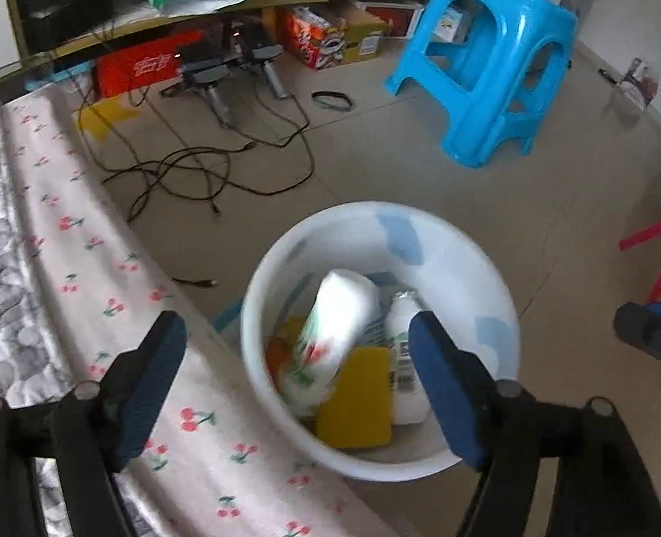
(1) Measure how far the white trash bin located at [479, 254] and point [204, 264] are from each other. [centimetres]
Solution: 42.5 cm.
